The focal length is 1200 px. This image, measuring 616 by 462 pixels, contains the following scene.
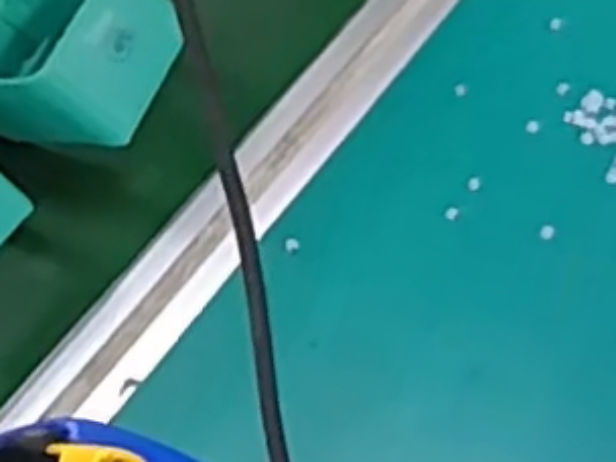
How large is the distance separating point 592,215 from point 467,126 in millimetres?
70

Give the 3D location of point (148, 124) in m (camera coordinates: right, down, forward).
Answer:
(-0.067, -0.046, 0.529)

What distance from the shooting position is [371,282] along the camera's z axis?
0.48m

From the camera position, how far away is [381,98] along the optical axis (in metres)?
0.54

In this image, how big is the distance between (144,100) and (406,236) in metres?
0.13

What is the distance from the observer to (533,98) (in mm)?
519

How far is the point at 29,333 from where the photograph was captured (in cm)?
49.5

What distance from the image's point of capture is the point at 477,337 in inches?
18.02

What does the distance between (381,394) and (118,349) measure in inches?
4.27

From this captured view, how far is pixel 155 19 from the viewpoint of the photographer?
0.53 m

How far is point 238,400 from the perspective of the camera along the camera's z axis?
461 mm

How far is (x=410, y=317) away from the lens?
467 millimetres

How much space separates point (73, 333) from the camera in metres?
0.49

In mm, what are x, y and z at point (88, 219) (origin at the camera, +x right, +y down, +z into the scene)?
(-91, -4, 515)

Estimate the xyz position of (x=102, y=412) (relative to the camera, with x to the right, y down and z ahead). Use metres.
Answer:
(-0.077, 0.069, 0.464)

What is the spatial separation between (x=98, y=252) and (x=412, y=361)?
0.14 metres
